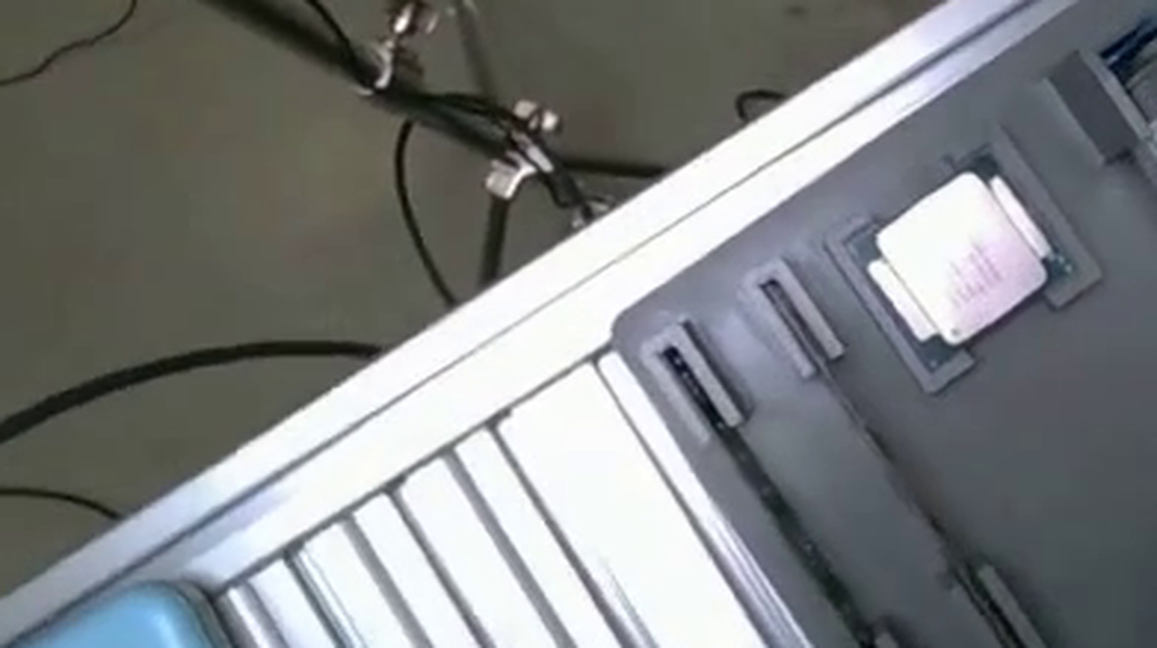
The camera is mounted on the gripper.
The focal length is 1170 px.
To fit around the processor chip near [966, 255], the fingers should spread 5cm.
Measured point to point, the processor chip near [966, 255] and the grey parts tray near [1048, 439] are 6cm apart.
